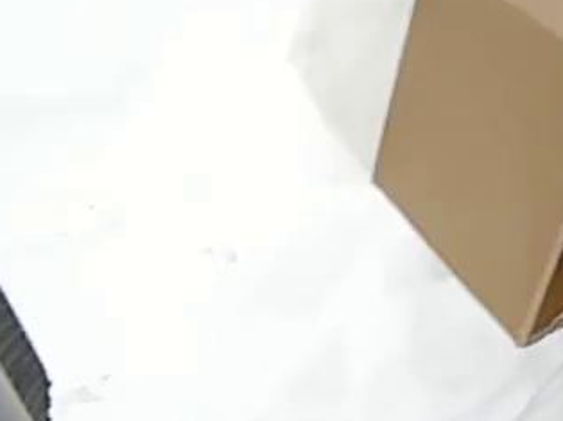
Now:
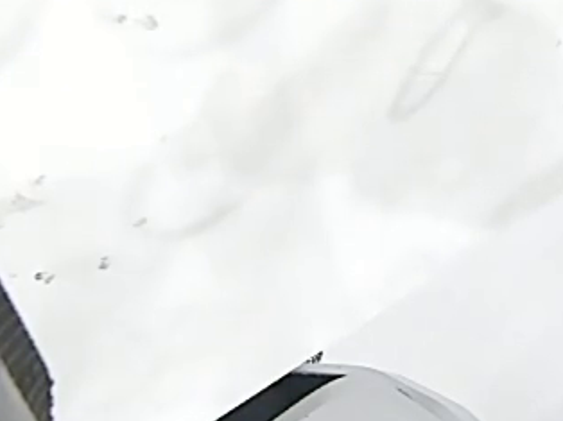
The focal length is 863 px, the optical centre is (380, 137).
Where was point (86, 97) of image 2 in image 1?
[162, 313]
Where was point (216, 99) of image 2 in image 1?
[273, 333]
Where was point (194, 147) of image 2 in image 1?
[245, 373]
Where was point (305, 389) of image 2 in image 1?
out of view
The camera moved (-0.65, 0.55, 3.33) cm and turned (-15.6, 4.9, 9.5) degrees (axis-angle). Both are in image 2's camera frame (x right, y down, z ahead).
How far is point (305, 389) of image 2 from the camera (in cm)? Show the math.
In image 1: out of view, so can't triangulate
Estimated depth ≈ 60.1 cm
